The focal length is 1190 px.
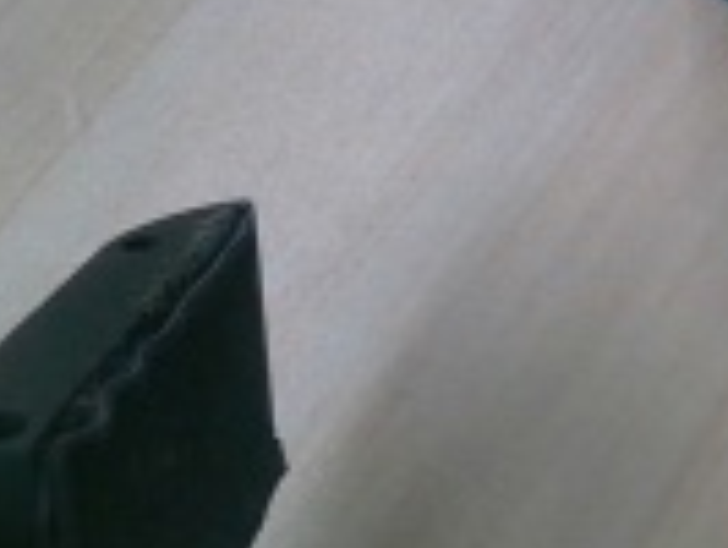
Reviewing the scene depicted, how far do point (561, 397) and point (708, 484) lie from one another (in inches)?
0.80

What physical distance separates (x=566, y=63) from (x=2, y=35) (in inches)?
2.78

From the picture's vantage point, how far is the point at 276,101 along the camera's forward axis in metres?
0.152

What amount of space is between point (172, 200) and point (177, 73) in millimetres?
16

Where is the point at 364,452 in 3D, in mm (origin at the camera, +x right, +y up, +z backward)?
(1, -21, -143)

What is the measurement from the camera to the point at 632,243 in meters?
0.145

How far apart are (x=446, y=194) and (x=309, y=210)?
1.7cm

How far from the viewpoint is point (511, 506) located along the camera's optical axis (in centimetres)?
14.0

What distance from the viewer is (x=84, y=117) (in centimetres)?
15.3

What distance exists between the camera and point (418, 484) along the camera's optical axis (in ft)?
0.464

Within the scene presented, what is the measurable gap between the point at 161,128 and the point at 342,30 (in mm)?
26

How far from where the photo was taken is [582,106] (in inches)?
5.86

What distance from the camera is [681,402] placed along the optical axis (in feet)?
0.461

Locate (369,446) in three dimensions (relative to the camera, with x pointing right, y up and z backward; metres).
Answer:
(0.001, -0.020, -0.143)

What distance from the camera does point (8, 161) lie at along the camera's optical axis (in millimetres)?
153

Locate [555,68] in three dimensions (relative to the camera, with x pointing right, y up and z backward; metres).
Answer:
(0.025, 0.026, -0.150)

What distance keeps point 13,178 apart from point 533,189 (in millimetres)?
63

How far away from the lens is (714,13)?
0.493ft
